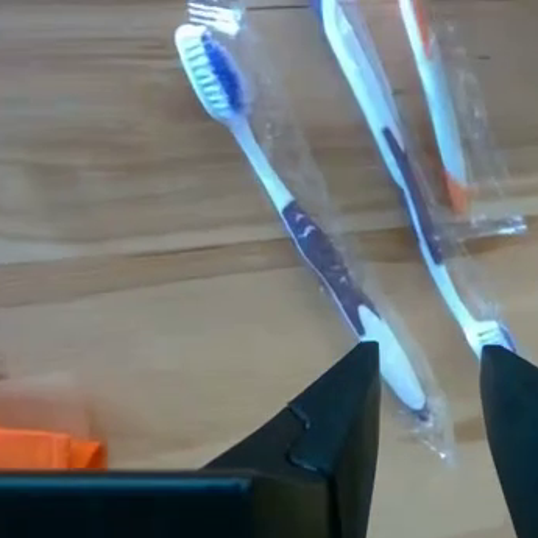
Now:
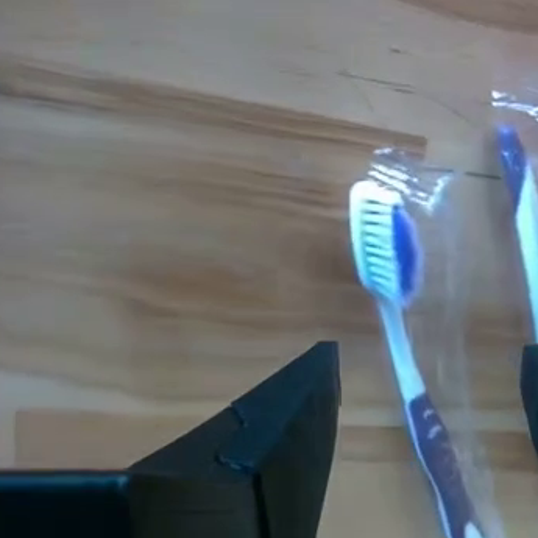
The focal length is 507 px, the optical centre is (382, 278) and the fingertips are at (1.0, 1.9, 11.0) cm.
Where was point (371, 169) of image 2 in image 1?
[190, 15]
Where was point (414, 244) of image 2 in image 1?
[232, 67]
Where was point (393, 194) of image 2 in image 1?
[202, 27]
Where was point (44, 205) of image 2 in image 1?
out of view
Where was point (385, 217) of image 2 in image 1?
[200, 48]
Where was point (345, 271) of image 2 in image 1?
[200, 111]
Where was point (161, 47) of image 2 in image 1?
out of view
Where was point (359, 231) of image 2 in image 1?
[190, 68]
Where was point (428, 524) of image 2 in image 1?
[328, 313]
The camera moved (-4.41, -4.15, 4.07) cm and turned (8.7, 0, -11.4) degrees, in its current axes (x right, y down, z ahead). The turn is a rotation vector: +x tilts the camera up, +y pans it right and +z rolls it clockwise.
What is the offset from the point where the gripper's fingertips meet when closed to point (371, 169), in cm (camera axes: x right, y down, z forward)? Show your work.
Same point in image 1: (190, 15)
Lens distortion: small
Corrected for the turn = (190, 15) rotated by (-8.7, 0, 11.4) degrees = (248, 76)
Disparity in x = 248 - 371 = -123 px
Pixels from centre = 248 - 382 = -134 px
Depth = (focal length * move right - pixels from centre * move ahead) / disparity = (507 * (-4.41) - (-134) * 4.07) / (-123) = (-2235.87 - (-545.38)) / (-123) = -1690.49 / (-123) = 13.7 cm
Right of the camera = (x - centre x) * depth / focal length = (371 - 382) * 13.7 / 507 = -0.3 cm
Down from the camera = (y - centre y) * depth / focal length = (169 - 278) * 13.7 / 507 = -2.9 cm
Offset = (right, down, depth) - fingertips = (-0.3, -2.9, 13.7) - (1.0, 1.9, 11.0) = (-1.3, -4.8, 2.7) cm
Between the fingers? no
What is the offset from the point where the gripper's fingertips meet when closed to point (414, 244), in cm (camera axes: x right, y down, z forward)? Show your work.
Same point in image 1: (232, 67)
Lens distortion: small
Corrected for the turn = (232, 67) rotated by (-8.7, 0, 11.4) degrees = (275, 129)
Disparity in x = 275 - 414 = -139 px
Pixels from centre = 275 - 382 = -107 px
Depth = (focal length * move right - pixels from centre * move ahead) / disparity = (507 * (-4.41) - (-107) * 4.07) / (-139) = (-2235.87 - (-435.49)) / (-139) = -1800.38 / (-139) = 13.0 cm
Right of the camera = (x - centre x) * depth / focal length = (414 - 382) * 13.0 / 507 = 0.8 cm
Down from the camera = (y - centre y) * depth / focal length = (244 - 278) * 13.0 / 507 = -0.9 cm
Offset = (right, down, depth) - fingertips = (0.8, -0.9, 13.0) - (1.0, 1.9, 11.0) = (-0.2, -2.8, 2.0) cm
Between the fingers? no
